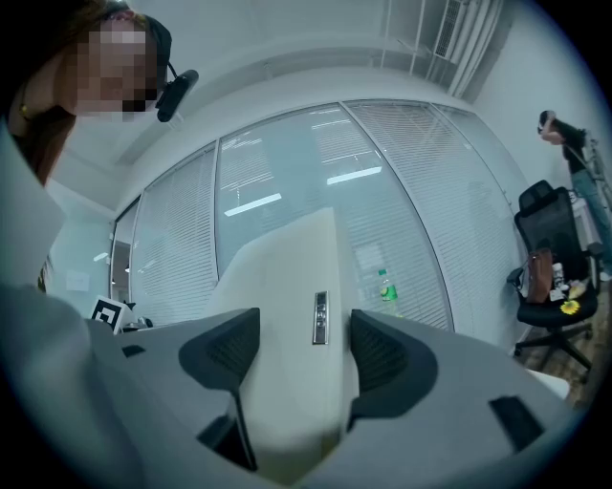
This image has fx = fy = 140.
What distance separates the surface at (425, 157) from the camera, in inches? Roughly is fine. 28 inches.
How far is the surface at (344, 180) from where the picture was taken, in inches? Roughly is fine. 29 inches.
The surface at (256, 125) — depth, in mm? 962 millimeters.
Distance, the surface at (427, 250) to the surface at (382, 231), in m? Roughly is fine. 0.26 meters.
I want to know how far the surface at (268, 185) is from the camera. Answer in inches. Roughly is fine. 31 inches.
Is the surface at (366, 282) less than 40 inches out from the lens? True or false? True.
